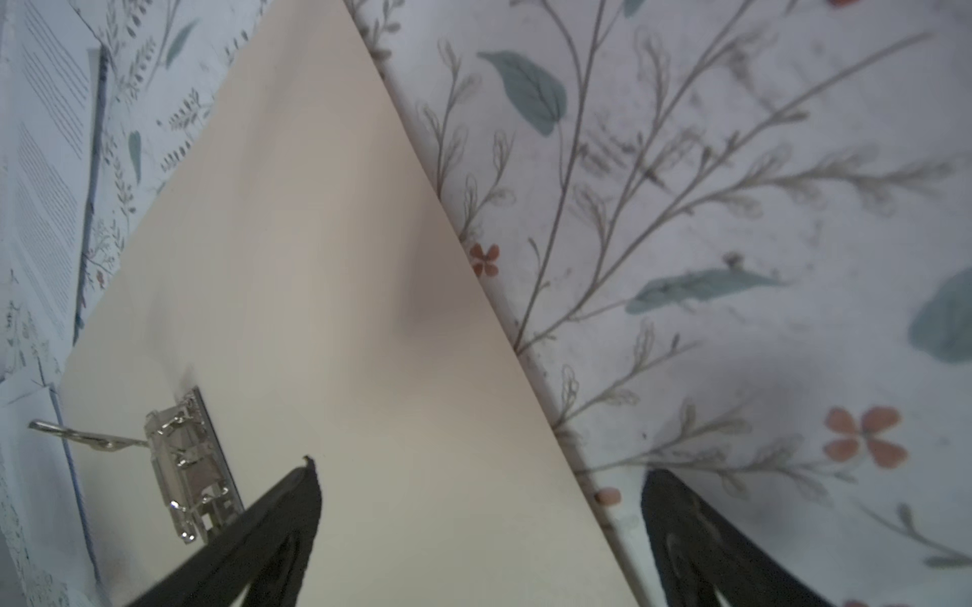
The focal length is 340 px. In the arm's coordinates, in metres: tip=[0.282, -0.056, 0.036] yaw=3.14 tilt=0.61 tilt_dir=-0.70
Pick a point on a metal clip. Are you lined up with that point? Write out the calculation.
Metal clip: at (200, 496)
Where the gripper would land if lowered vertically: (512, 448)
Offset right in the picture: about -0.213 m
Offset up in the picture: about -0.080 m
Picture right, in the arm's axes = (cos(yaw), sin(yaw)) = (cos(3.14), sin(3.14)) = (-1.000, 0.002)
Picture up, in the arm's axes = (-sin(yaw), cos(yaw)) = (-0.002, -1.000)
Move = offset right * picture right + offset up * picture up = -0.213 * (-1.000, 0.002) + (-0.080) * (-0.002, -1.000) = (0.213, 0.080) m
New position = tip + move = (0.282, -0.056) + (0.213, 0.080) = (0.495, 0.024) m
Length of the move = sqrt(0.213^2 + 0.080^2) = 0.228 m
Lined up (within 0.02 m)? 0.228 >= 0.02, so no
